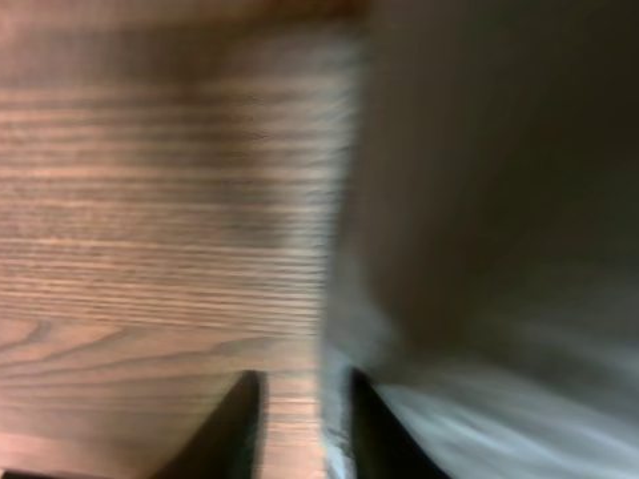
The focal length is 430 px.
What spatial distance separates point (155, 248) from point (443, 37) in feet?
0.28

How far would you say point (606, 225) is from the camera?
0.289ft

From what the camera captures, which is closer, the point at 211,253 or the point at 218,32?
the point at 218,32

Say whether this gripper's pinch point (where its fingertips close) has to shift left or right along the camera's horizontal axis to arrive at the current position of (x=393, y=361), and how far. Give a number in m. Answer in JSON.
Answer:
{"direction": "right", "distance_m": 0.026}

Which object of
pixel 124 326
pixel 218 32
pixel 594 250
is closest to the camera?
pixel 218 32

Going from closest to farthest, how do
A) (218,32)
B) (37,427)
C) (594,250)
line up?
1. (218,32)
2. (594,250)
3. (37,427)

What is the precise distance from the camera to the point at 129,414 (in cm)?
20.1

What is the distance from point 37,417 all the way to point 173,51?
23.2cm

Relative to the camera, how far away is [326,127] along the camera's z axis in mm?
82

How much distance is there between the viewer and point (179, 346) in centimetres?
14.9

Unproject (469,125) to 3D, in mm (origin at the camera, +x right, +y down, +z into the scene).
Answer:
(27, -20, 78)

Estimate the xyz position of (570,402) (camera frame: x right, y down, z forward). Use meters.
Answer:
(0.077, 0.050, 0.133)

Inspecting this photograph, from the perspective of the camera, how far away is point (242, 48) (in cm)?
7.4

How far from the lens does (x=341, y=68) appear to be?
0.07 m

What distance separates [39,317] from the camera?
149 millimetres

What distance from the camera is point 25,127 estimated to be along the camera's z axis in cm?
9.2

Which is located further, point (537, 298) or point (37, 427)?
point (37, 427)

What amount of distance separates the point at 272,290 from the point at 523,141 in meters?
0.07

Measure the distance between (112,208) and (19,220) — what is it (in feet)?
0.10

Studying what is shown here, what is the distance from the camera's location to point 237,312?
12.9 centimetres

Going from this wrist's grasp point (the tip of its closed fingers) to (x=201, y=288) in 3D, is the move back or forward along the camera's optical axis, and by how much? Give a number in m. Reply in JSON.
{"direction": "forward", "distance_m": 0.028}

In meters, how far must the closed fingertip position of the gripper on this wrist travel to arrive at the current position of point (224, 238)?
0.04

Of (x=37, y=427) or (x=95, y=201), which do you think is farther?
(x=37, y=427)

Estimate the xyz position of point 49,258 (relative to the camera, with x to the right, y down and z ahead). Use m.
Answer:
(-0.079, 0.006, 0.124)

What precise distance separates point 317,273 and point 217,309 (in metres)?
0.04

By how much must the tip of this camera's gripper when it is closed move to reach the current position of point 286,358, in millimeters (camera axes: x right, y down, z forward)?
(-7, 6, 48)

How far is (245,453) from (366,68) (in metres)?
0.07
